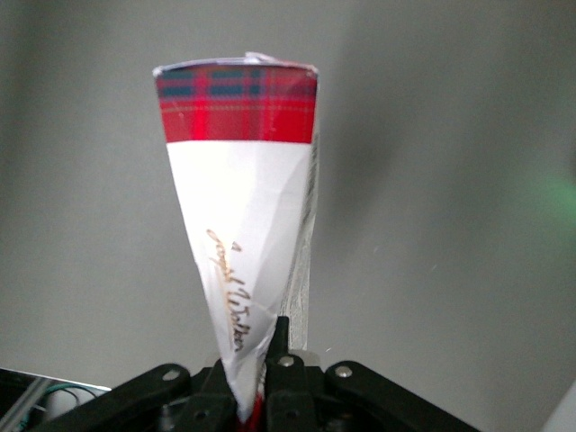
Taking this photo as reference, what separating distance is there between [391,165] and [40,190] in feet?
1.668

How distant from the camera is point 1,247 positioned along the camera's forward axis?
1.682 feet

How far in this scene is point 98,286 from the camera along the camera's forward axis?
1.755 feet

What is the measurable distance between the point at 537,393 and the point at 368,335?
1.119ft

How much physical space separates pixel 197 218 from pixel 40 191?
507 millimetres

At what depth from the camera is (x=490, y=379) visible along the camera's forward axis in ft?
2.004

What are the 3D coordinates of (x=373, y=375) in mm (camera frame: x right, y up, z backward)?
(26, -48, -108)

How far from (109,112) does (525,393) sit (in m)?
0.828

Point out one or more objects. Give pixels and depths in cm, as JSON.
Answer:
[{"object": "red cookie box", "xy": [238, 207], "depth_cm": 11.7}]

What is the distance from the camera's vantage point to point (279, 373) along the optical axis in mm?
111

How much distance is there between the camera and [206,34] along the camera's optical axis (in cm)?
46.0

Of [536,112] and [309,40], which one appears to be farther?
[536,112]

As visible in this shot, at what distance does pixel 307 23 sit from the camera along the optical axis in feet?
1.501

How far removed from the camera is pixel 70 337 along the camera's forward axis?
55.5 cm

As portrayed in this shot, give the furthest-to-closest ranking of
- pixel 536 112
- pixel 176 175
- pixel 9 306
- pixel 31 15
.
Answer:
pixel 9 306, pixel 536 112, pixel 31 15, pixel 176 175

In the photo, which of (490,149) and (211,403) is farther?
(490,149)

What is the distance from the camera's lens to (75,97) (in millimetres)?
475

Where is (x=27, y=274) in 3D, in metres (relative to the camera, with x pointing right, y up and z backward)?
(-0.398, -0.081, -0.525)
